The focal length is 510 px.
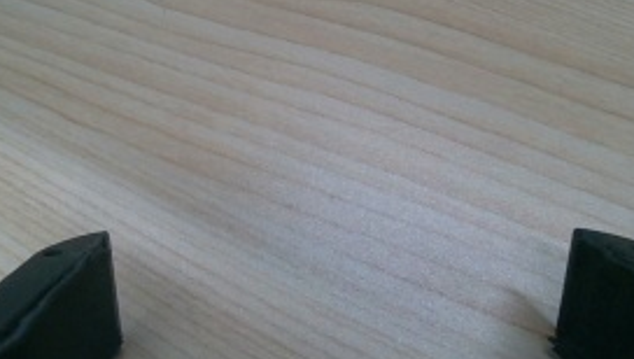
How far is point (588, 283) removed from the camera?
0.258 feet

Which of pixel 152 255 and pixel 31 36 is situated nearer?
pixel 152 255

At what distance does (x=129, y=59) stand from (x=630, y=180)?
0.429 ft

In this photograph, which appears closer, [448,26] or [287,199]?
[287,199]

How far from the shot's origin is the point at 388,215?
0.116 metres

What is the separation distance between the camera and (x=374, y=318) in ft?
0.337

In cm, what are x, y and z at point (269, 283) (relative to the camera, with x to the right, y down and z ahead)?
(-1.0, 2.2, 10.6)

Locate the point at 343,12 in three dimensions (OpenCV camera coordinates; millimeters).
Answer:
(8, -48, 151)

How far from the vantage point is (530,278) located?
0.109 meters

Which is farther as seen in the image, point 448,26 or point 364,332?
point 448,26

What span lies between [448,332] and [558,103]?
7.1 cm

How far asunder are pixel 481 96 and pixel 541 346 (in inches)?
2.56

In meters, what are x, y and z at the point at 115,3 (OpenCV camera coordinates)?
(-0.059, -0.052, 0.150)

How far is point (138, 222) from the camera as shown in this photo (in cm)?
11.2

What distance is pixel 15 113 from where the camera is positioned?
12.6cm

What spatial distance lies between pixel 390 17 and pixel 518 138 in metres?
0.052

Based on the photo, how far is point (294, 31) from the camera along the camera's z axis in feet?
0.479

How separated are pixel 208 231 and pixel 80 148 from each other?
0.132ft

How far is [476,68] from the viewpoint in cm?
14.1

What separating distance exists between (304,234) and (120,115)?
57mm

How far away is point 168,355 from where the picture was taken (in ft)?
0.316
